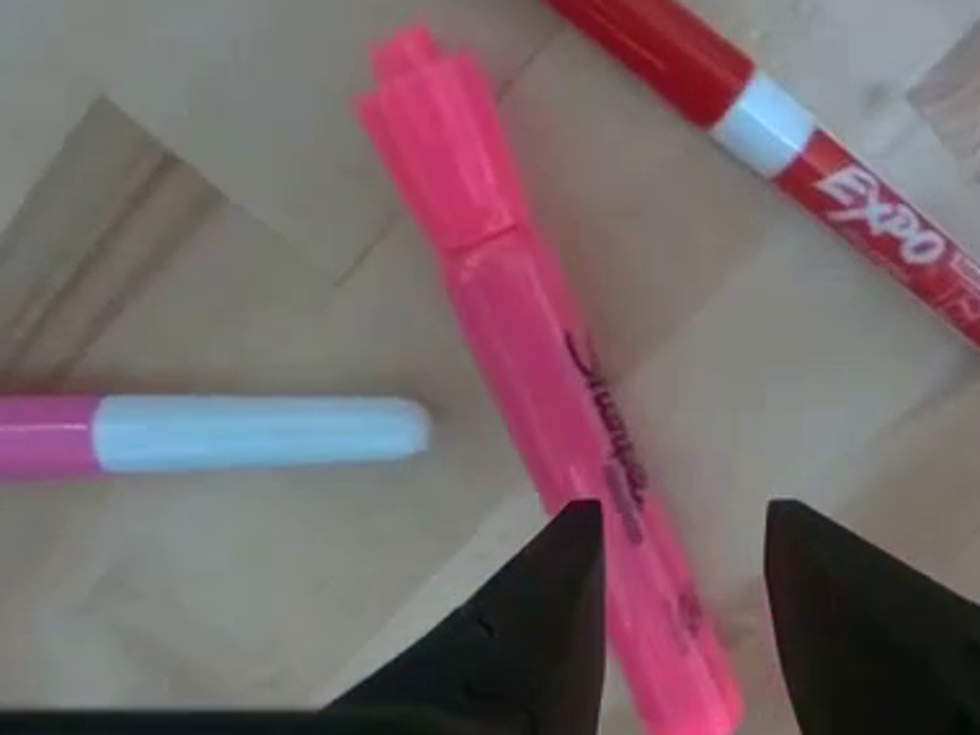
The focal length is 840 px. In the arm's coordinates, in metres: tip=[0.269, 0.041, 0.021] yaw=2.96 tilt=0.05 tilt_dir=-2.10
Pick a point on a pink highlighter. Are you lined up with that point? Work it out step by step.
Pink highlighter: at (426, 112)
Spot straight below the gripper: (664, 431)
Gap right in the picture ≈ -0.035 m
Gap up in the picture ≈ 0.052 m
Picture right, in the arm's axes = (cos(yaw), sin(yaw)) = (cos(2.96), sin(2.96)) = (-0.984, 0.181)
Picture up, in the arm's axes = (-sin(yaw), cos(yaw)) = (-0.181, -0.984)
Move = gap right × picture right + gap up × picture up = -0.035 × (-0.984, 0.181) + 0.052 × (-0.181, -0.984) = (0.025, -0.058) m
Target = tip + move = (0.269, 0.041) + (0.025, -0.058) = (0.294, -0.017) m
Distance to move = √(0.025² + (-0.058)²) = 0.063 m
Lined up (within 0.02 m)? 0.063 ≥ 0.02, so no
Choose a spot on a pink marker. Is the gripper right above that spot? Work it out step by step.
Pink marker: at (42, 434)
Spot straight below the gripper: (664, 431)
Gap right in the picture ≈ -0.097 m
Gap up in the picture ≈ 0.003 m
Picture right, in the arm's axes = (cos(yaw), sin(yaw)) = (cos(2.96), sin(2.96)) = (-0.984, 0.181)
Picture up, in the arm's axes = (-sin(yaw), cos(yaw)) = (-0.181, -0.984)
Move = gap right × picture right + gap up × picture up = -0.097 × (-0.984, 0.181) + 0.003 × (-0.181, -0.984) = (0.095, -0.021) m
Target = tip + move = (0.269, 0.041) + (0.095, -0.021) = (0.364, 0.020) m
Distance to move = √(0.095² + (-0.021)²) = 0.097 m
Lined up (within 0.02 m)? 0.097 ≥ 0.02, so no
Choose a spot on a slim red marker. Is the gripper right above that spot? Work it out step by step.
Slim red marker: at (609, 1)
Spot straight below the gripper: (664, 431)
Gap right in the picture ≈ -0.010 m
Gap up in the picture ≈ 0.065 m
Picture right, in the arm's axes = (cos(yaw), sin(yaw)) = (cos(2.96), sin(2.96)) = (-0.984, 0.181)
Picture up, in the arm's axes = (-sin(yaw), cos(yaw)) = (-0.181, -0.984)
Move = gap right × picture right + gap up × picture up = -0.010 × (-0.984, 0.181) + 0.065 × (-0.181, -0.984) = (-0.002, -0.066) m
Target = tip + move = (0.269, 0.041) + (-0.002, -0.066) = (0.267, -0.025) m
Distance to move = √((-0.002)² + (-0.066)²) = 0.066 m
Lined up (within 0.02 m)? 0.066 ≥ 0.02, so no
